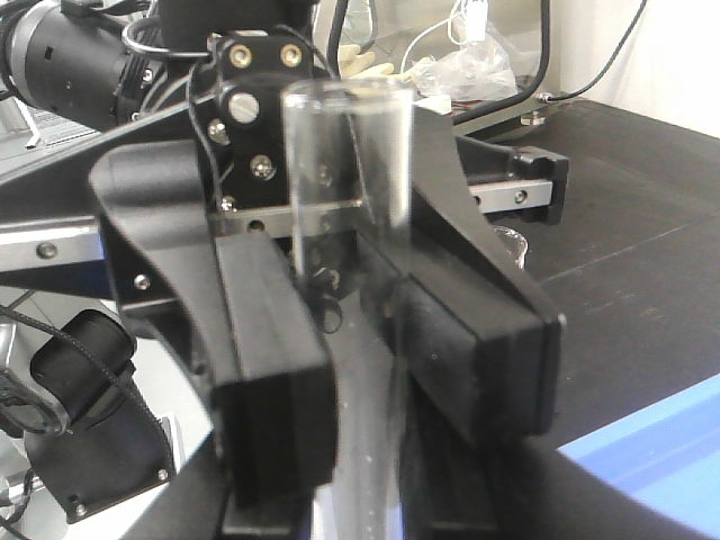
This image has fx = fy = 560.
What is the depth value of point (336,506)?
11.3 cm
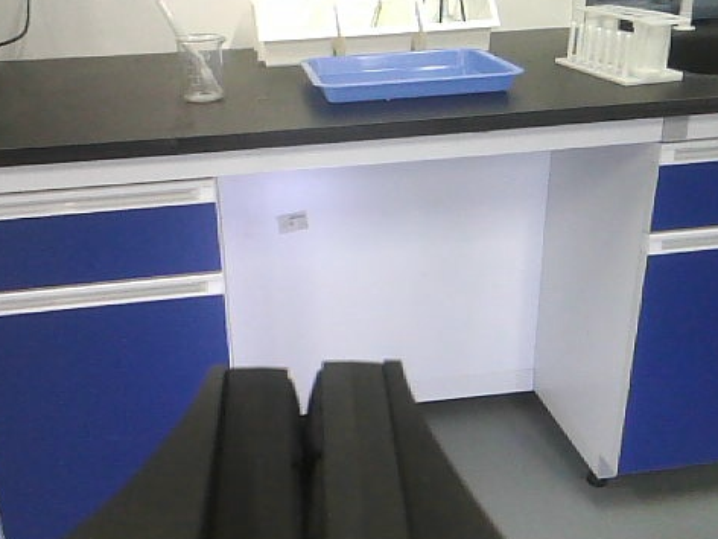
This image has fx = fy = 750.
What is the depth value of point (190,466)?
8.7 cm
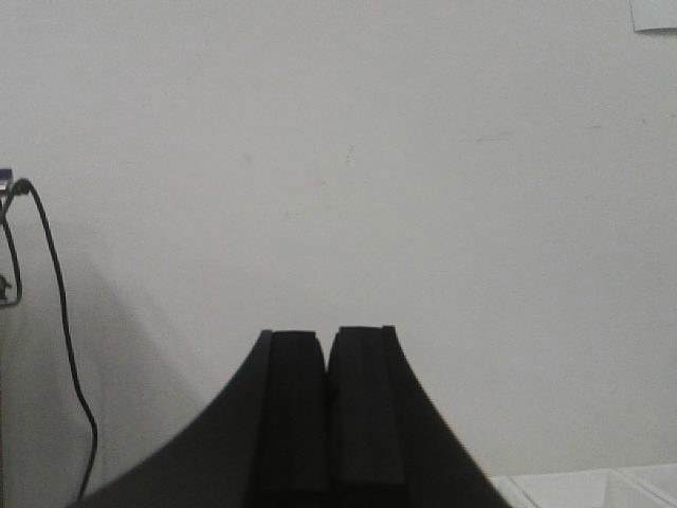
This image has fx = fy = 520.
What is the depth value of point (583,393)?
85.6 cm
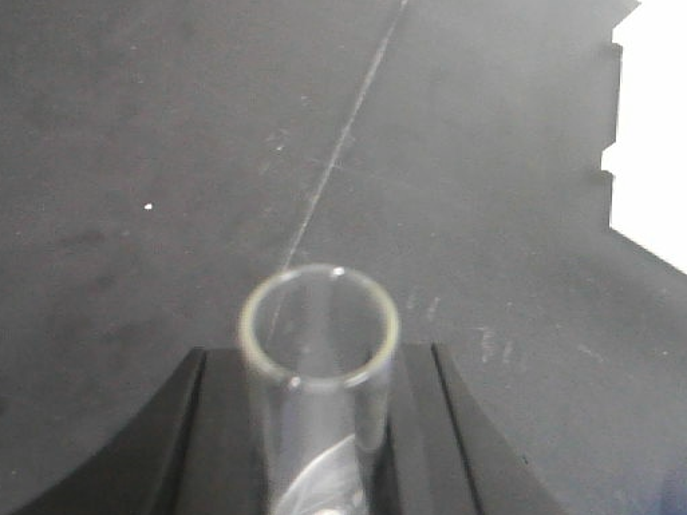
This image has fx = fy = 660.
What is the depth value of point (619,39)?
47.3 cm
